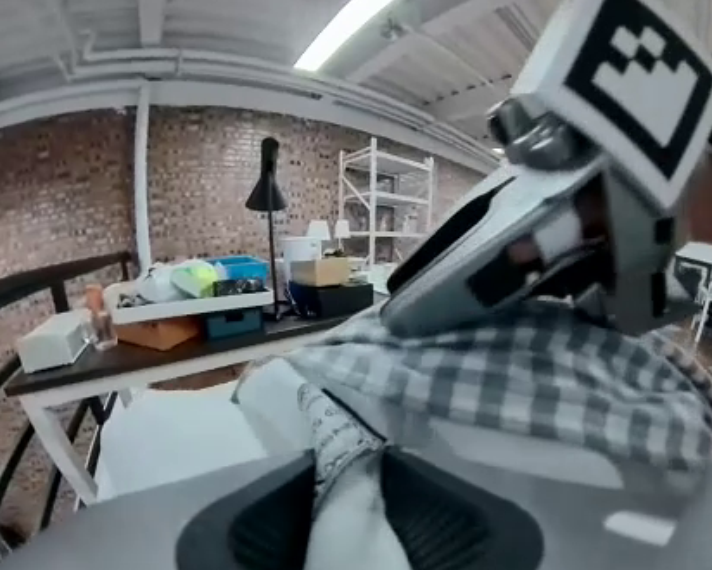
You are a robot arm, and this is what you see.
Tell me the distance from the viewpoint to the surface at (469, 291). (in m) Answer in JSON. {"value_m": 0.12}
Which one's further back, the surface at (311, 196) or the surface at (462, 310)? Answer in JSON. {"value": "surface at (311, 196)"}
What's the range from the camera to the surface at (486, 272) in m? Answer in JSON. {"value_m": 0.11}
How far would I have to move to get from the surface at (486, 272) to the surface at (311, 196) in a straight line in m? Answer in JSON. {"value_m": 3.13}
For the surface at (234, 161) and the surface at (441, 87), whose distance to the camera is larger? Answer in JSON. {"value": "surface at (441, 87)"}
